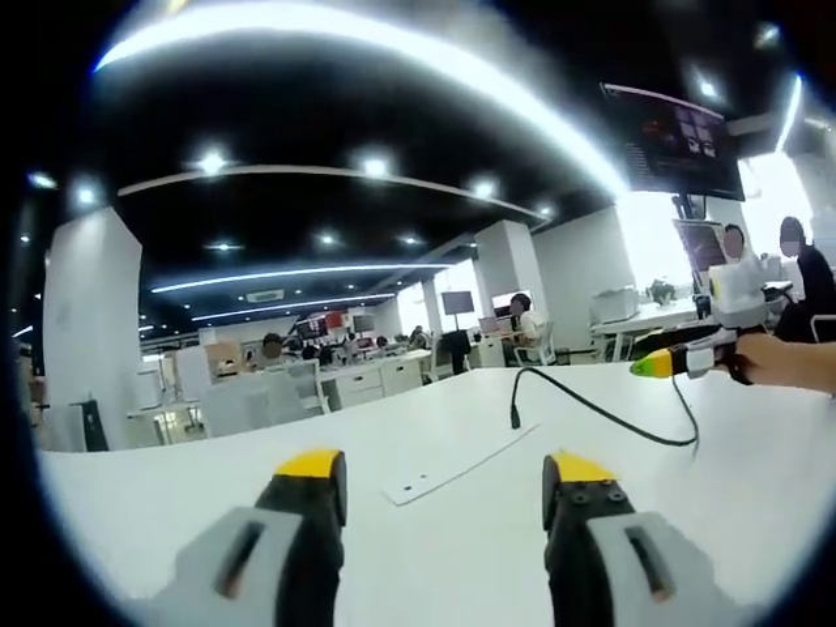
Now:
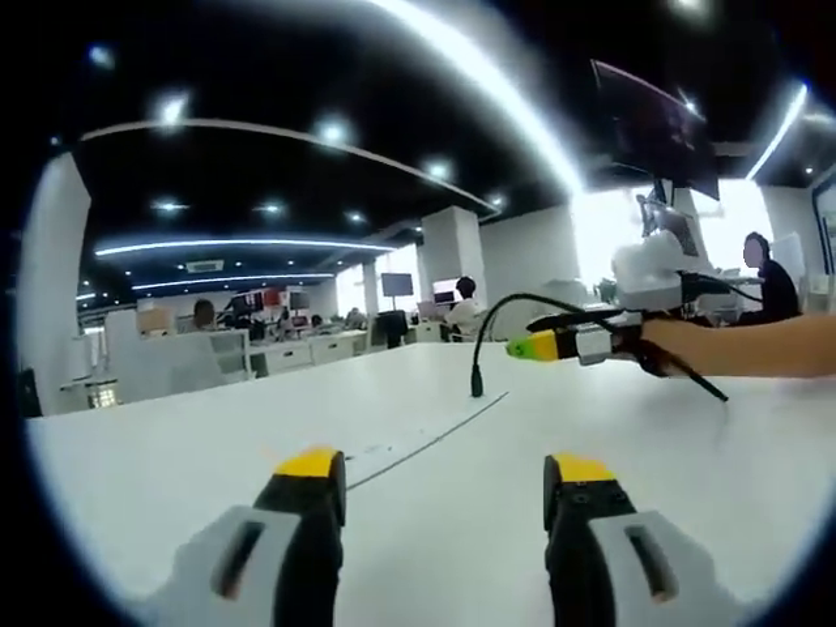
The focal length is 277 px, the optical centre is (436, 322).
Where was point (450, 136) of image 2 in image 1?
[486, 156]
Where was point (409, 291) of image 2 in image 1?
[470, 308]
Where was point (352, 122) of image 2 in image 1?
[388, 154]
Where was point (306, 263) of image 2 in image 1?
[365, 285]
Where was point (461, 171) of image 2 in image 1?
[505, 186]
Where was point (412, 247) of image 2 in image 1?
[468, 262]
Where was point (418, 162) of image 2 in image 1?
[461, 182]
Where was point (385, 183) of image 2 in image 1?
[434, 205]
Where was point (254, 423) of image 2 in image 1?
[345, 454]
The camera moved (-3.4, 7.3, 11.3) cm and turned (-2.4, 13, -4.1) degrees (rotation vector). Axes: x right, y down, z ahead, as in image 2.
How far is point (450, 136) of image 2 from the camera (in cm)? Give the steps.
Match in image 1: (486, 156)
Lens distortion: too large to triangulate
Estimated depth ~ 259.5 cm
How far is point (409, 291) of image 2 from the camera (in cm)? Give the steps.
Match in image 1: (470, 308)
Lens distortion: small
With the camera's turn undone = (470, 308) rotated by (2.4, -13, 4.1) degrees = (408, 297)
Shift in y = 297 - 291 = 6 px, too small to triangulate
Estimated depth ~ 417.8 cm
